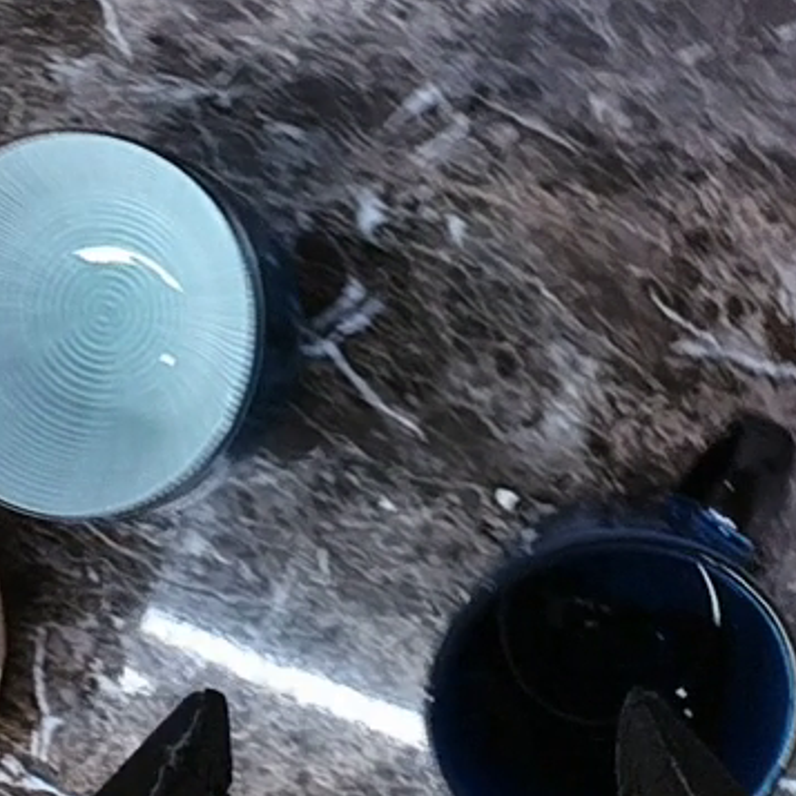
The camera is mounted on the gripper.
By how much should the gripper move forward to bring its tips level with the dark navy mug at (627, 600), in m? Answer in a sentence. Along the tool axis, the dark navy mug at (627, 600) sits beyond the tool tip by 0.110 m.
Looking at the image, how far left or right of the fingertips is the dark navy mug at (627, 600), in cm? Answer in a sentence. Seen from the wrist camera, the dark navy mug at (627, 600) is offset from the fingertips by 6.5 cm right.
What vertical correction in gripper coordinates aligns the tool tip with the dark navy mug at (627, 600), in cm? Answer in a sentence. The gripper's vertical error to the dark navy mug at (627, 600), expressed in its own frame, is 8.5 cm down.
